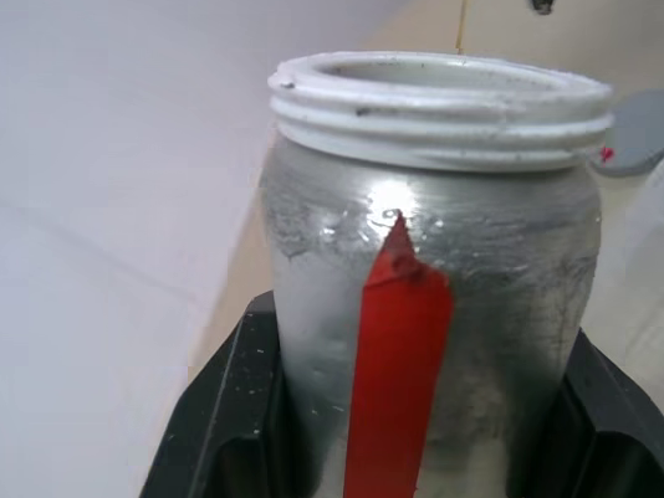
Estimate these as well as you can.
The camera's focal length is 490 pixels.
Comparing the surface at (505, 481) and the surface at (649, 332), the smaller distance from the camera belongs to the surface at (505, 481).
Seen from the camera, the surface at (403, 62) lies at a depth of 7.7 centimeters.
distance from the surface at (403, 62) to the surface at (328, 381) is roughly 5.0 centimeters
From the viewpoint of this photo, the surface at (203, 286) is 60.4 centimeters away.
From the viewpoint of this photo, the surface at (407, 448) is 5.9 centimeters away.
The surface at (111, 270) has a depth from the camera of 59.3 centimeters.
